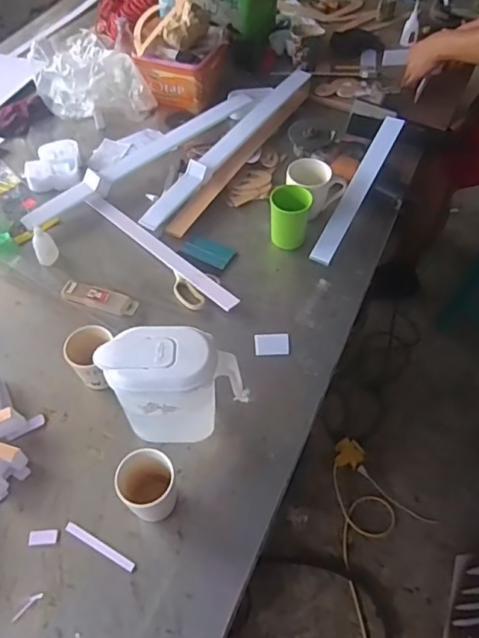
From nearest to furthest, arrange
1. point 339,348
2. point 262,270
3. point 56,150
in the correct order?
point 339,348, point 262,270, point 56,150

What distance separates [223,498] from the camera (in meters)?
0.741

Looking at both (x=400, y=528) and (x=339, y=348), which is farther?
(x=400, y=528)

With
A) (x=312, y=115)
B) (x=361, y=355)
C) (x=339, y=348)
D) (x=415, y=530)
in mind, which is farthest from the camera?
(x=361, y=355)

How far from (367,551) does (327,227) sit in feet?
2.955

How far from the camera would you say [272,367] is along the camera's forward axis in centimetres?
86.3

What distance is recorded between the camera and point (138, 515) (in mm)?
716

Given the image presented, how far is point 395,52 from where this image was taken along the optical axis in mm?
1355

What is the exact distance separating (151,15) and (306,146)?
0.589m

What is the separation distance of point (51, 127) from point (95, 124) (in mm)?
119

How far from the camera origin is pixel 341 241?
1.011 metres

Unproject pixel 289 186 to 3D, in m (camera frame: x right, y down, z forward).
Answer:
(0.091, -0.245, 0.965)

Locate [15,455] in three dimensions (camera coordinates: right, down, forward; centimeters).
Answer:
(-31.9, 19.4, 74.9)

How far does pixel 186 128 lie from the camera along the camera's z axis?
1.213m

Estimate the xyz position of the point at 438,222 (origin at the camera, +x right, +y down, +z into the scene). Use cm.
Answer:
(55.8, -27.3, 147.8)

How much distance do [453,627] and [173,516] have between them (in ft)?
3.088

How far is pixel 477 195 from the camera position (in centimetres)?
215.0

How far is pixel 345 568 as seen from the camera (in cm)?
138.8

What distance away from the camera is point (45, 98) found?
125.6cm

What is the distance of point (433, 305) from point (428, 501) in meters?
1.055

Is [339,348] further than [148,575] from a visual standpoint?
Yes

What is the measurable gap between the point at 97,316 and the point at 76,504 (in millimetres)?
317
